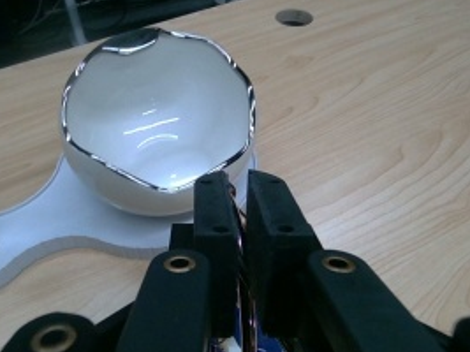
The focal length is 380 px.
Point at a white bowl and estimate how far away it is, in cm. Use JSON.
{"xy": [159, 102], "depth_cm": 32.5}
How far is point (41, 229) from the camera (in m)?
0.283
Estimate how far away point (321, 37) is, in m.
0.472
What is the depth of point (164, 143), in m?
0.314
